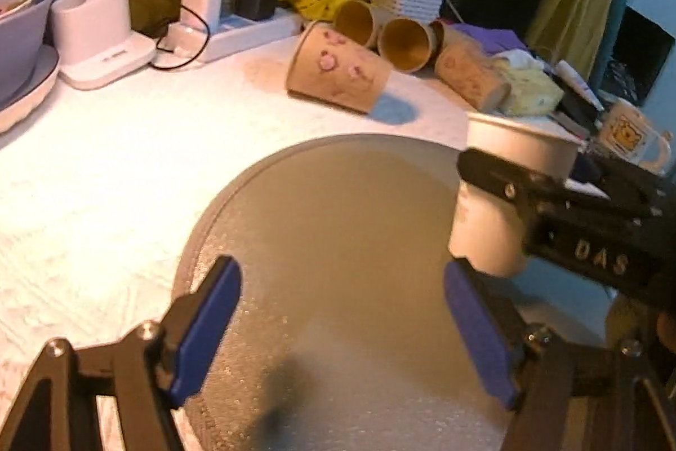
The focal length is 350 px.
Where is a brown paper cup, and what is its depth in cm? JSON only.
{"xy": [330, 69], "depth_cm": 28.7}
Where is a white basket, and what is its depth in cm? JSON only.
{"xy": [418, 0], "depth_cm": 48.0}
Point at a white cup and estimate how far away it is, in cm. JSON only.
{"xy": [487, 229], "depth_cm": 17.2}
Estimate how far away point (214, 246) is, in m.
0.173
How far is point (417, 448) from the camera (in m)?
0.113
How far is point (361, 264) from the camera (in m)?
0.189
